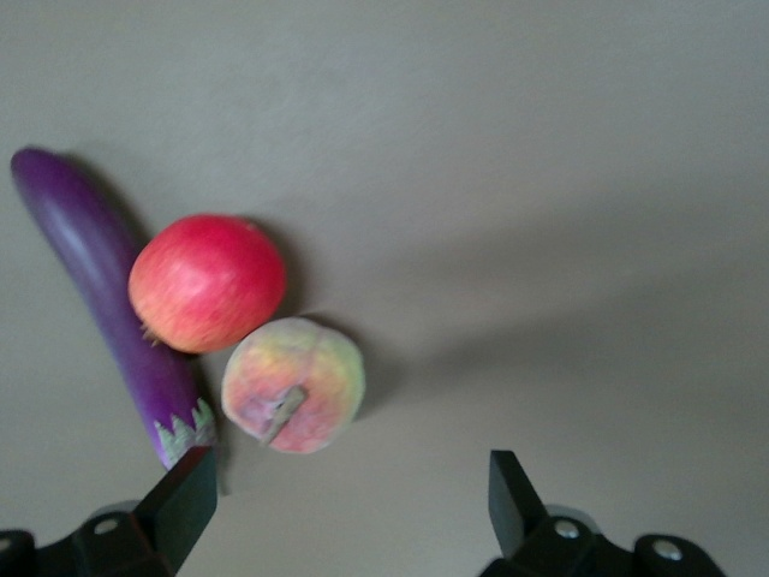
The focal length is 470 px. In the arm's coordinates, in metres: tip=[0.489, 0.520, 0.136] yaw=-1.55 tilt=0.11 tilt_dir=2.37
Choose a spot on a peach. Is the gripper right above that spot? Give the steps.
Peach: pixel (294, 381)
Spot straight below the gripper: (386, 340)
Gap right in the picture: about -0.042 m
Gap up in the picture: about -0.001 m
Picture right, in the arm's axes = (cos(yaw), sin(yaw)) = (cos(-1.55), sin(-1.55)) = (0.021, -1.000)
Picture up, in the arm's axes = (-sin(yaw), cos(yaw)) = (1.000, 0.021)
Move = gap right * picture right + gap up * picture up = -0.042 * (0.021, -1.000) + (-0.001) * (1.000, 0.021) = (-0.002, 0.042) m
Goal = tip + move = (0.489, 0.520) + (-0.002, 0.042) = (0.487, 0.562) m
Distance to move = sqrt((-0.002)^2 + 0.042^2) = 0.042 m
Lined up (within 0.02 m)? 0.042 >= 0.02, so no
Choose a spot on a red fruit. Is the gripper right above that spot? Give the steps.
Red fruit: pixel (207, 281)
Spot straight below the gripper: (386, 340)
Gap right in the picture: about -0.084 m
Gap up in the picture: about 0.051 m
Picture right, in the arm's axes = (cos(yaw), sin(yaw)) = (cos(-1.55), sin(-1.55)) = (0.021, -1.000)
Picture up, in the arm's axes = (-sin(yaw), cos(yaw)) = (1.000, 0.021)
Move = gap right * picture right + gap up * picture up = -0.084 * (0.021, -1.000) + 0.051 * (1.000, 0.021) = (0.049, 0.085) m
Goal = tip + move = (0.489, 0.520) + (0.049, 0.085) = (0.538, 0.605) m
Distance to move = sqrt(0.049^2 + 0.085^2) = 0.098 m
Lined up (within 0.02 m)? 0.098 >= 0.02, so no
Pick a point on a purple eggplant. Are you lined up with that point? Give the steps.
Purple eggplant: pixel (97, 249)
Spot straight below the gripper: (386, 340)
Gap right in the picture: about -0.162 m
Gap up in the picture: about 0.064 m
Picture right, in the arm's axes = (cos(yaw), sin(yaw)) = (cos(-1.55), sin(-1.55)) = (0.021, -1.000)
Picture up, in the arm's axes = (-sin(yaw), cos(yaw)) = (1.000, 0.021)
Move = gap right * picture right + gap up * picture up = -0.162 * (0.021, -1.000) + 0.064 * (1.000, 0.021) = (0.061, 0.163) m
Goal = tip + move = (0.489, 0.520) + (0.061, 0.163) = (0.550, 0.683) m
Distance to move = sqrt(0.061^2 + 0.163^2) = 0.174 m
Lined up (within 0.02 m)? 0.174 >= 0.02, so no
